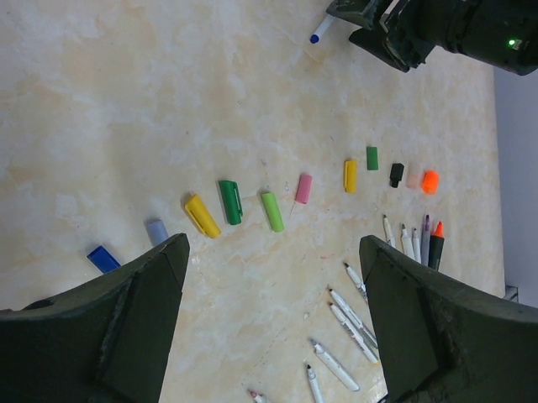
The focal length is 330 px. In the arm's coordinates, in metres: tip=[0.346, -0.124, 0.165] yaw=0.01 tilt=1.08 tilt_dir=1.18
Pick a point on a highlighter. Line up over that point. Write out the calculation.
Highlighter: pixel (195, 207)
Where the gripper would land: (171, 237)
Offset right in the image ≈ 0.016 m
Offset up in the image ≈ 0.025 m
Image right, in the arm's axes = (cos(yaw), sin(yaw)) = (cos(0.01), sin(0.01)) = (1.000, 0.010)
Image up, in the arm's axes = (-sin(yaw), cos(yaw)) = (-0.010, 1.000)
Move = offset right × image right + offset up × image up = 0.016 × (1.000, 0.010) + 0.025 × (-0.010, 1.000) = (0.016, 0.025) m
Goal = tip + move = (0.346, -0.124) + (0.016, 0.025) = (0.362, -0.099) m
Distance to move = √(0.016² + 0.025²) = 0.030 m
Lined up before moving (within 0.02 m)? 0.030 ≥ 0.02, so no
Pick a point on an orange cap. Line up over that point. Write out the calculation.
Orange cap: pixel (430, 182)
Where the gripper would land: (171, 237)
Offset right in the image ≈ 0.403 m
Offset up in the image ≈ 0.077 m
Image right, in the arm's axes = (cos(yaw), sin(yaw)) = (cos(0.01), sin(0.01)) = (1.000, 0.010)
Image up, in the arm's axes = (-sin(yaw), cos(yaw)) = (-0.010, 1.000)
Move = offset right × image right + offset up × image up = 0.403 × (1.000, 0.010) + 0.077 × (-0.010, 1.000) = (0.402, 0.081) m
Goal = tip + move = (0.346, -0.124) + (0.402, 0.081) = (0.748, -0.043) m
Distance to move = √(0.402² + 0.081²) = 0.410 m
Lined up before moving (within 0.02 m)? 0.410 ≥ 0.02, so no
